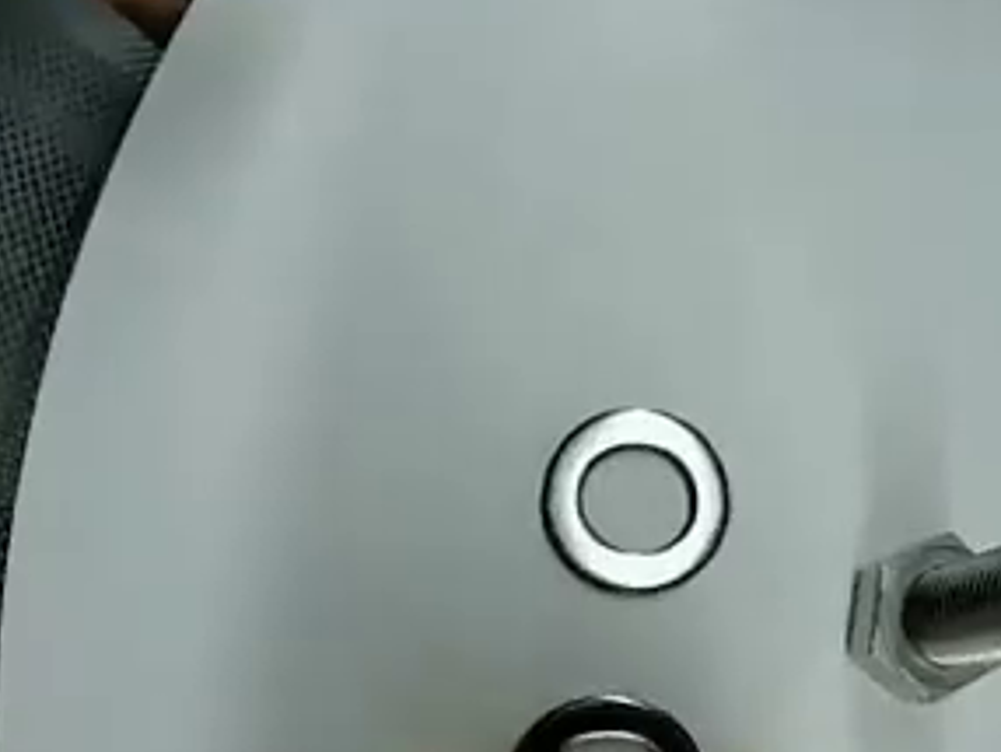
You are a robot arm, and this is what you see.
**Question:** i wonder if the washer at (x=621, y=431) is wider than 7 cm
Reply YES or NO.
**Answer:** NO

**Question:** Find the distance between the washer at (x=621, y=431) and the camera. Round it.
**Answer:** 14 cm

